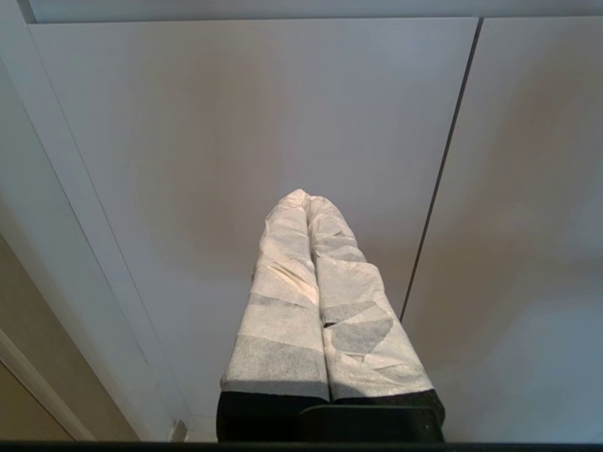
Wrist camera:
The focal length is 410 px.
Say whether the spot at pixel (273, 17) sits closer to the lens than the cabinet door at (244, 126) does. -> yep
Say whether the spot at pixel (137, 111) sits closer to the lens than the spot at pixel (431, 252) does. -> yep
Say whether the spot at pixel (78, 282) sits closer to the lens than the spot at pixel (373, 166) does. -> nope
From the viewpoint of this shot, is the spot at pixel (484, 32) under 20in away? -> yep
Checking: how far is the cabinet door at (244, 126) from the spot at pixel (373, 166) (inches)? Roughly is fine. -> 6in
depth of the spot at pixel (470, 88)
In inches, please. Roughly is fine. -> 16in
